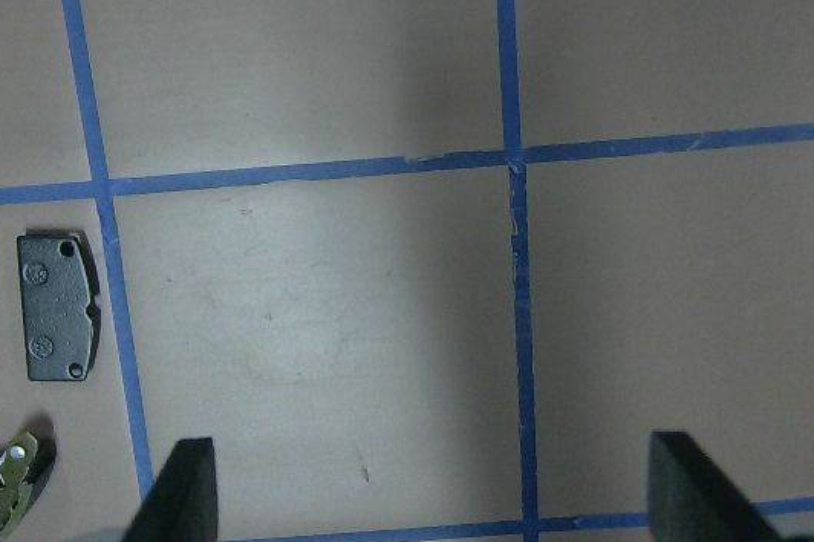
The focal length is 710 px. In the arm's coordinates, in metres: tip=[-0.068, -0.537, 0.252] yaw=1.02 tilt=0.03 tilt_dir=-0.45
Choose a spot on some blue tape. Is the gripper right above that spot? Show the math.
Blue tape: at (81, 94)
Where the gripper would land: (395, 230)
Gap right in the picture ≈ -0.177 m
Gap up in the picture ≈ 0.082 m
Picture right, in the arm's axes = (cos(yaw), sin(yaw)) = (cos(1.02), sin(1.02)) = (0.523, 0.852)
Picture up, in the arm's axes = (-sin(yaw), cos(yaw)) = (-0.852, 0.523)
Move = gap right × picture right + gap up × picture up = -0.177 × (0.523, 0.852) + 0.082 × (-0.852, 0.523) = (-0.162, -0.108) m
Target = tip + move = (-0.068, -0.537) + (-0.162, -0.108) = (-0.230, -0.645) m
Length of the move = √((-0.162)² + (-0.108)²) = 0.195 m
Lined up (within 0.02 m)? 0.195 ≥ 0.02, so no
